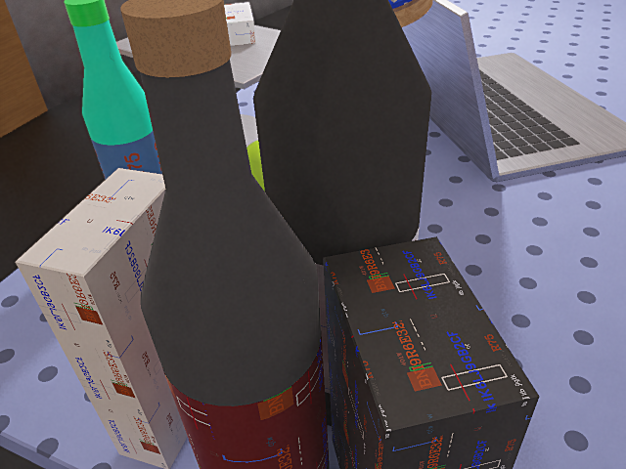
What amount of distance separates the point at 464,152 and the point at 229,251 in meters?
0.519

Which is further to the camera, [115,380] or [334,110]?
[115,380]

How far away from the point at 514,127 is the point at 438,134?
0.093 m

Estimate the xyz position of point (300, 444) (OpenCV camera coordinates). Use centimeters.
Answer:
(-0.6, 10.3, 26.1)

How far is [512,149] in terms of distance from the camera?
2.073 ft

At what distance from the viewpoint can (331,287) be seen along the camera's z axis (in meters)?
0.254

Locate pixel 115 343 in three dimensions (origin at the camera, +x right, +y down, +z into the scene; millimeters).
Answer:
(-103, 57, 278)

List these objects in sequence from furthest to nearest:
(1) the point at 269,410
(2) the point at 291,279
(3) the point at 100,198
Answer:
(3) the point at 100,198 > (1) the point at 269,410 > (2) the point at 291,279

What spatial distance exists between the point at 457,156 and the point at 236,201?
51.1 centimetres

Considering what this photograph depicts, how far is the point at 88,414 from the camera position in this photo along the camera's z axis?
0.396 meters

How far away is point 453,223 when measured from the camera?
21.68 inches

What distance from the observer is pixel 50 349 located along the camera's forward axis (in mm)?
447

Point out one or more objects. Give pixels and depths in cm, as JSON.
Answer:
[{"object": "box", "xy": [107, 314], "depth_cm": 26.7}]

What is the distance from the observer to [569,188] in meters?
0.589

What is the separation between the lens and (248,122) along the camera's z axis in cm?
73.1

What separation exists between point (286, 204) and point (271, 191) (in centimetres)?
1.3

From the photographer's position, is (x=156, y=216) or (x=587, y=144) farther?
(x=587, y=144)

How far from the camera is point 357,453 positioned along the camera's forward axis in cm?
26.4
